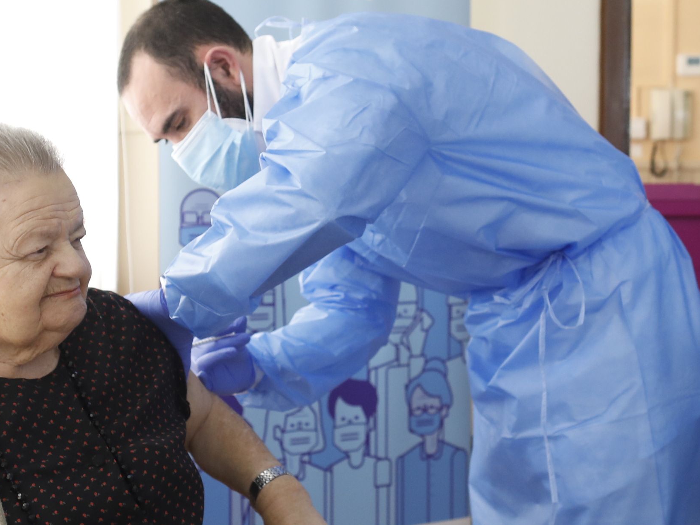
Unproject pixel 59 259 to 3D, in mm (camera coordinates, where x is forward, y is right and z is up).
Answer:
(1288, -343, 3)

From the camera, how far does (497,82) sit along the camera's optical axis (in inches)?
58.4

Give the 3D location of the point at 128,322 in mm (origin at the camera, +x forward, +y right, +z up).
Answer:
(1452, -297, -82)

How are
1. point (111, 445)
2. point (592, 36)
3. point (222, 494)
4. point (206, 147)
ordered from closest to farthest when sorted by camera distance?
1. point (111, 445)
2. point (206, 147)
3. point (222, 494)
4. point (592, 36)

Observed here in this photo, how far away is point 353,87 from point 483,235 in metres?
0.29

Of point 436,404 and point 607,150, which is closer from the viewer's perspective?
point 607,150

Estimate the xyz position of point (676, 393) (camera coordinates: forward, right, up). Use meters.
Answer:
(1.46, 0.47, -0.19)

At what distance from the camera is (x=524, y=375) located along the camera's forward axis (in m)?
1.52

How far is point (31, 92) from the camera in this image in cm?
236

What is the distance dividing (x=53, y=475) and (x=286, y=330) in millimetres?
521

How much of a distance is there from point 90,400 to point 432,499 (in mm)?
1547

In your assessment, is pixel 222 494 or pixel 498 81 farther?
pixel 222 494

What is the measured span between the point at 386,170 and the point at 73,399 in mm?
480

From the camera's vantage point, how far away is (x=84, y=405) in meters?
1.34

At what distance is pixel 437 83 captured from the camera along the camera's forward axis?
56.0 inches

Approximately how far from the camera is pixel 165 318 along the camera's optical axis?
1.50m

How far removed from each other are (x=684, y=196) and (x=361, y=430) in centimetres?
125

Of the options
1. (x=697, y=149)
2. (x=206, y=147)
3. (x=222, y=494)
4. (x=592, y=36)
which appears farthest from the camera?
(x=697, y=149)

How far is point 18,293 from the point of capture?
1.26 metres

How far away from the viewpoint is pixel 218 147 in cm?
159

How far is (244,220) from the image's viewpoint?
51.3 inches

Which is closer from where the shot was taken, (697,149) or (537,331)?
(537,331)

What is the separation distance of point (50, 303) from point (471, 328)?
0.65 m
